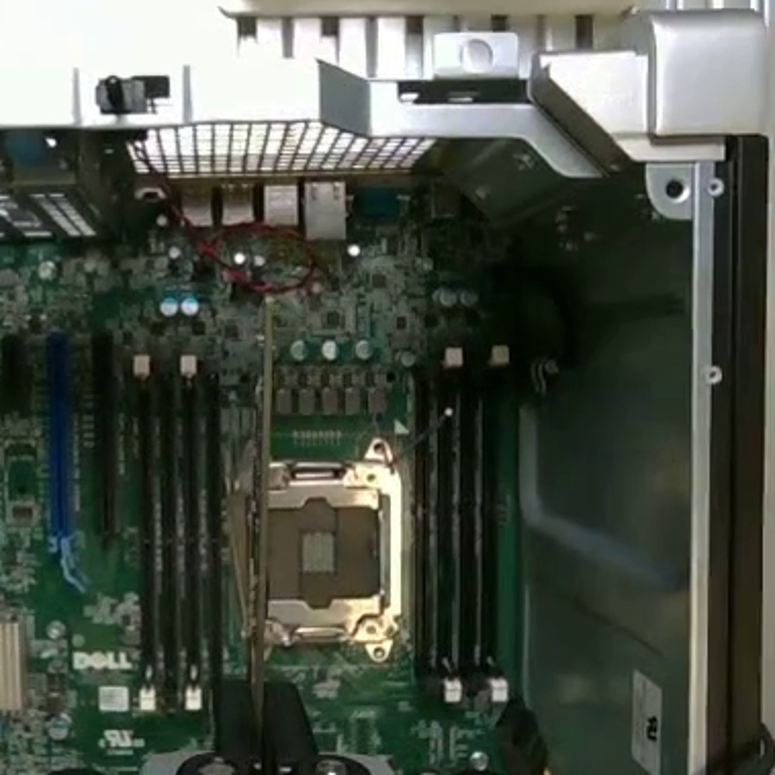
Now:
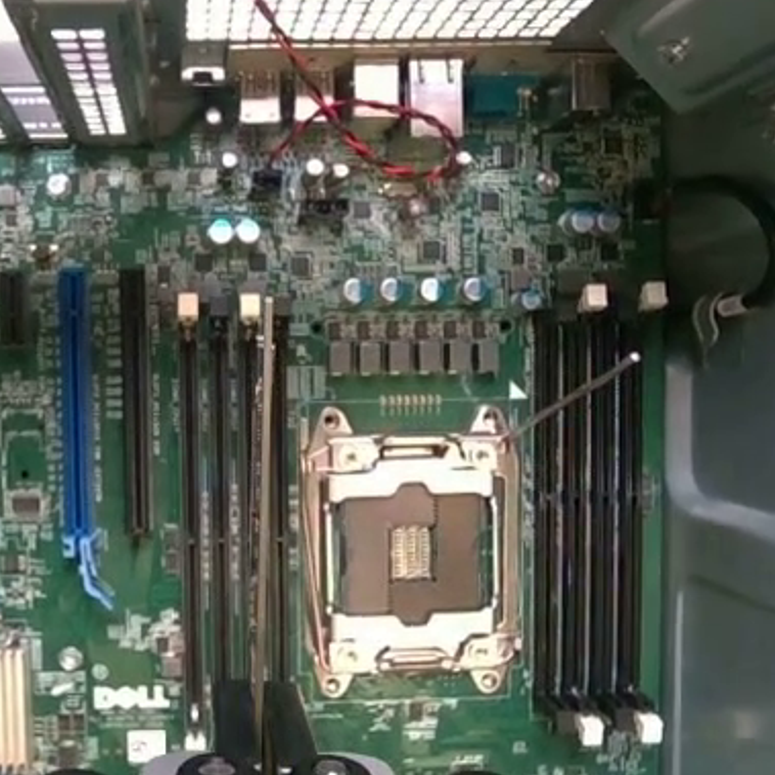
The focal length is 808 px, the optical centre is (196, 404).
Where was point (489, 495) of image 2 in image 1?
[377, 508]
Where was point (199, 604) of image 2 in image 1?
[153, 589]
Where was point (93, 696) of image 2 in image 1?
[72, 659]
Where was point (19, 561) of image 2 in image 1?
[17, 555]
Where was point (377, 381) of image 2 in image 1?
[291, 419]
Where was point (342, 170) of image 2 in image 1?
[260, 261]
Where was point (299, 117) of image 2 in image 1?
[226, 222]
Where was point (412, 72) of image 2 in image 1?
[306, 192]
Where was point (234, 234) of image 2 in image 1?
[179, 309]
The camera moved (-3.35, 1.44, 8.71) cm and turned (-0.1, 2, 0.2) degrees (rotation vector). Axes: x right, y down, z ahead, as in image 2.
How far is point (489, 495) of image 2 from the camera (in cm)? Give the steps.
In image 1: (377, 508)
Lens distortion: small
With the camera's turn undone = (377, 508) rotated by (0.1, -2, -0.2) degrees = (348, 505)
Parallax in x = 348 − 489 = -141 px
Pixels from centre = 348 − 196 = 152 px
Depth = (focal length × move right − pixels from centre × move ahead) ÷ parallax = (808 × (-3.35) − 152 × 8.71) ÷ (-141) = (-2706.8 − 1323.92) ÷ (-141) = -4030.72 ÷ (-141) = 28.6 cm
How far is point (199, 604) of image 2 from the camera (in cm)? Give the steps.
In image 1: (153, 589)
Lens distortion: small
With the camera's turn undone = (153, 589) rotated by (0.1, -2, -0.2) degrees = (125, 588)
Parallax in x = 125 − 199 = -74 px
Pixels from centre = 125 − 196 = -71 px
Depth = (focal length × move right − pixels from centre × move ahead) ÷ parallax = (808 × (-3.35) − (-71) × 8.71) ÷ (-74) = (-2706.8 − (-618.41)) ÷ (-74) = -2088.39 ÷ (-74) = 28.2 cm
